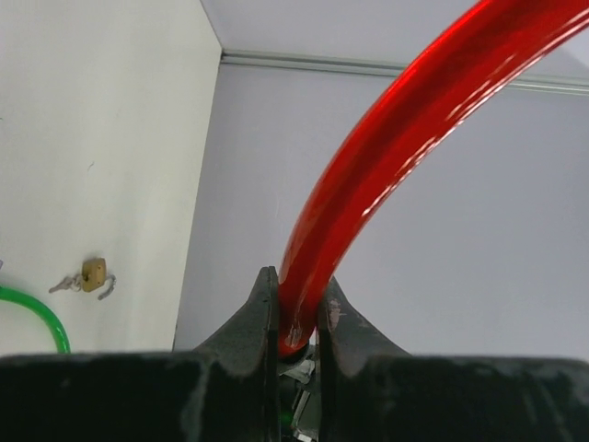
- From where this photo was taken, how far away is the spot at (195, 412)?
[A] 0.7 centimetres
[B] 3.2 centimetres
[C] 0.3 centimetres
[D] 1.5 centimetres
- B
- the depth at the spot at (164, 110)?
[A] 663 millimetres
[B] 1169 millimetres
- A
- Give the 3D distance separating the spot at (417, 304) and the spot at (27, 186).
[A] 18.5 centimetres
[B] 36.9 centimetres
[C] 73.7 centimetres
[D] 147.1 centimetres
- C
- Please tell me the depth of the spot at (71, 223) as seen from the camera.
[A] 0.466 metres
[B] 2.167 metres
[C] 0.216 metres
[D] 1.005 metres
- A
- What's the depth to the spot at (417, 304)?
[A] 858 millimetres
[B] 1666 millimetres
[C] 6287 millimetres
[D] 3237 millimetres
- A
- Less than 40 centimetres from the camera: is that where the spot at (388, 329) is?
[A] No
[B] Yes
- A
